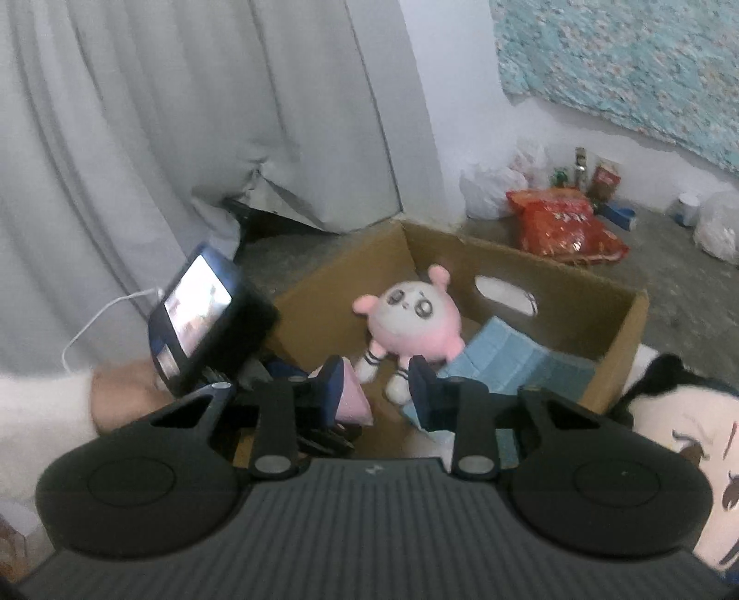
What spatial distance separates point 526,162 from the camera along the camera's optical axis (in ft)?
4.337

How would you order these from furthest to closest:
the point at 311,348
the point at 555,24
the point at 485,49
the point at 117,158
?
the point at 485,49 → the point at 555,24 → the point at 117,158 → the point at 311,348

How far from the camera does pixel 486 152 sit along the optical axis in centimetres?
138.0

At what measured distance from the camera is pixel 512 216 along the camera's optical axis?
1329 mm

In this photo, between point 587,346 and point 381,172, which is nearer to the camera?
point 587,346

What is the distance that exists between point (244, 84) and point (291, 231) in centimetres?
79.4

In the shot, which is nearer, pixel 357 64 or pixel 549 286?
pixel 549 286

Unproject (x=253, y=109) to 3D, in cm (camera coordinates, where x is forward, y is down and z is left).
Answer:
(122.3, -72.8, 49.7)

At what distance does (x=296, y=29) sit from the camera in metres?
1.019

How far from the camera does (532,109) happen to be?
133.5 centimetres

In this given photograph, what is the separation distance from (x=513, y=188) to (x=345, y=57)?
85.0cm

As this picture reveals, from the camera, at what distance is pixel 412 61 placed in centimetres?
101.9

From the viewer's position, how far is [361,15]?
1.017 m

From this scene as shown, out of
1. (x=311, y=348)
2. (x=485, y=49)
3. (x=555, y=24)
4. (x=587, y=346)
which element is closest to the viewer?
(x=587, y=346)

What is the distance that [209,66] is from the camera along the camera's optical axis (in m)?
1.017

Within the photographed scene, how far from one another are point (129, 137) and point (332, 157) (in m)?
0.844

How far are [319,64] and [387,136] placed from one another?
416 millimetres

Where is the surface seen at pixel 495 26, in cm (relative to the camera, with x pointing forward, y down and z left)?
(116.2, -117.6, -54.2)

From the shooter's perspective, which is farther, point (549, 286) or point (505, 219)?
point (505, 219)

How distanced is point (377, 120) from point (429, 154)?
0.294 m

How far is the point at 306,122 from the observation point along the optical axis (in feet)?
4.062

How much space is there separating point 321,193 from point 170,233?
65.0cm

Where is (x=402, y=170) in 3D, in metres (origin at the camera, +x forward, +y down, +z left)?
(1.412, -0.497, -0.117)
